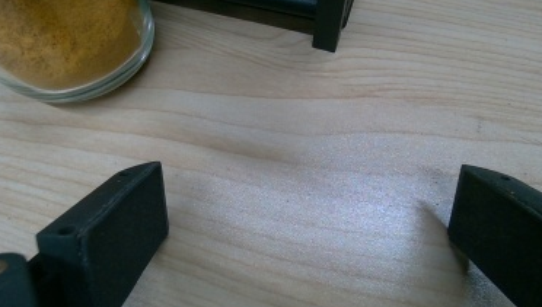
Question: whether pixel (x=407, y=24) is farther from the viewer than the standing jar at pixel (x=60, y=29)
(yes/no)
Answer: yes

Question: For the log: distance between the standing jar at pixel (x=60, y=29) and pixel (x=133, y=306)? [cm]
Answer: 6.9 centimetres

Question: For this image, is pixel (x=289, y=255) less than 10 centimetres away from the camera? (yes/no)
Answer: yes

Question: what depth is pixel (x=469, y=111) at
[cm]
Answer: 9.4 centimetres

